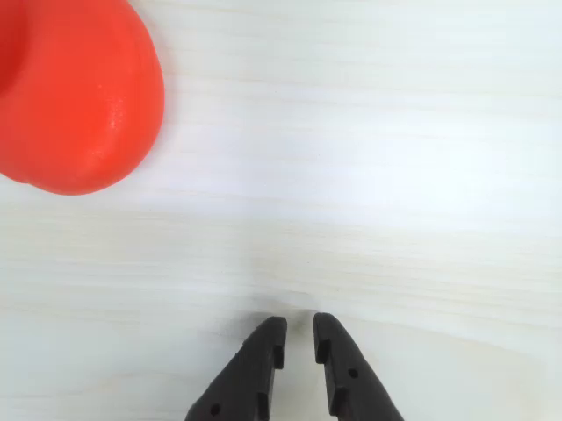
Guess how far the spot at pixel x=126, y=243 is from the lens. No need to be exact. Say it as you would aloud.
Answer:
One hundred thirty millimetres
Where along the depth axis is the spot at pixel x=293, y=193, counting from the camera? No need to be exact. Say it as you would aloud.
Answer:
One hundred twenty-six millimetres
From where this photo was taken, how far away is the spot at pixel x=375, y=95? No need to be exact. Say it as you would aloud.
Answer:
One hundred twenty-three millimetres
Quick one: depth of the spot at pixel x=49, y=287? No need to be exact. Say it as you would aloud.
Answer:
One hundred thirty-two millimetres
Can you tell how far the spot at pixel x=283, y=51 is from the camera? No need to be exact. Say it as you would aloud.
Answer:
One hundred twenty-four millimetres
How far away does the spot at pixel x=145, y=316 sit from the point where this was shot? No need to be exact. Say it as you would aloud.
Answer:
One hundred thirty-one millimetres
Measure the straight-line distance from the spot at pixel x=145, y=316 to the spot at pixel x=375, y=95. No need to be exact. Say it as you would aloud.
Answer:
One hundred thirty-three millimetres
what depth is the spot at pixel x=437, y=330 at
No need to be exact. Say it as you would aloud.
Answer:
One hundred twenty-six millimetres
